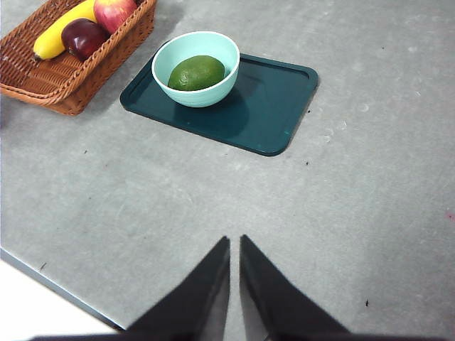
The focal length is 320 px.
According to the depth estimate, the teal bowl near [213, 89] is 405 mm from the camera.
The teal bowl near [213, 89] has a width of 114 mm.
